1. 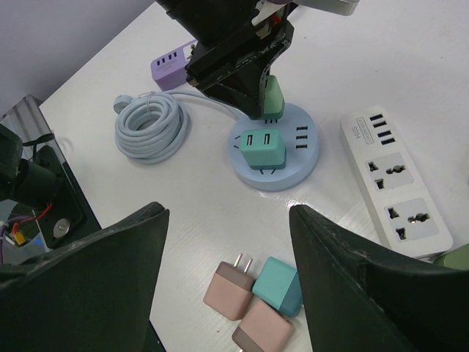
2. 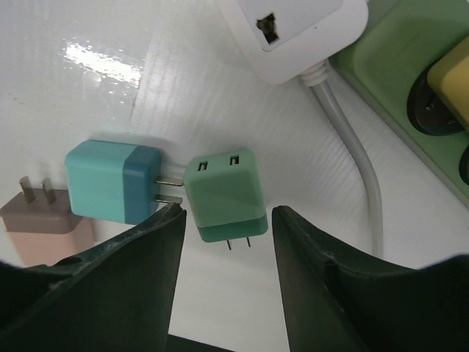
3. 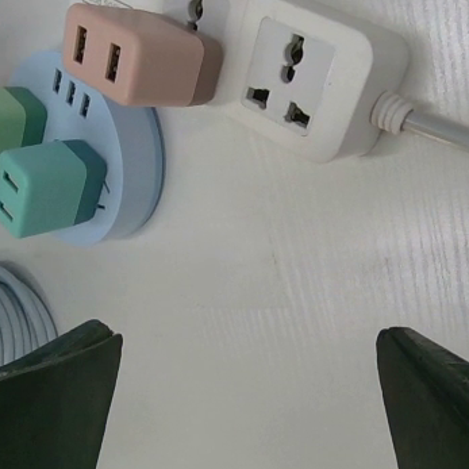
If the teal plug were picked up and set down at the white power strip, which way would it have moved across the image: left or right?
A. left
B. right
B
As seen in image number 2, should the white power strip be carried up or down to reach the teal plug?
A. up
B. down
B
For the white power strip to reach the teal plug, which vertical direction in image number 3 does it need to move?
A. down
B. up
A
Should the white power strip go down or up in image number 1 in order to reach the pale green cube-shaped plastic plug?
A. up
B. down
A
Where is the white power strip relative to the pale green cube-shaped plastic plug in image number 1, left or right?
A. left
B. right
B
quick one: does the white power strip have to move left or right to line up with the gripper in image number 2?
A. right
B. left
B
